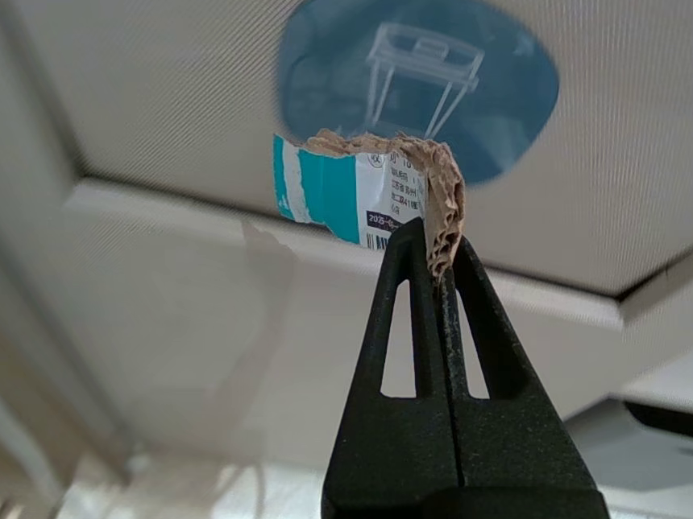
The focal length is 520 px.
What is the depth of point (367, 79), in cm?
18.6
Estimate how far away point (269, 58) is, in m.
0.18
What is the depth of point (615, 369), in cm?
35.0
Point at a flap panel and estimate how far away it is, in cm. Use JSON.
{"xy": [672, 88], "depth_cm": 17.8}
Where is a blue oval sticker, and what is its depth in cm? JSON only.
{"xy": [503, 70], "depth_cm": 17.8}
